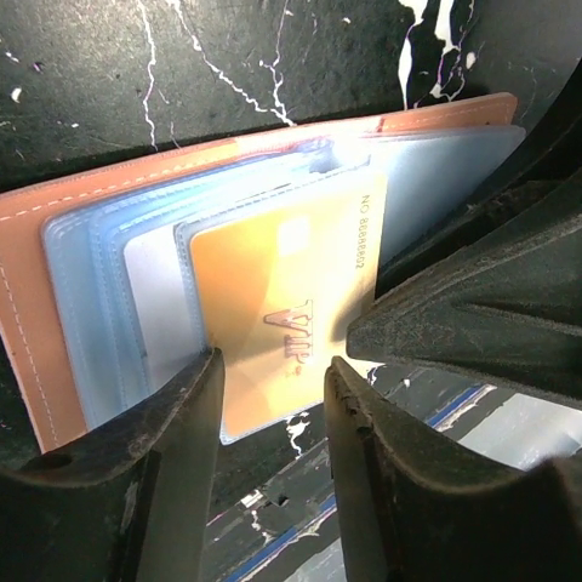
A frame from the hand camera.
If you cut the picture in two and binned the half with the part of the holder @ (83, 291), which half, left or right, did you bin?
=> left
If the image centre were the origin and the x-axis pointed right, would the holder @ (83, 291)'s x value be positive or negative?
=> negative
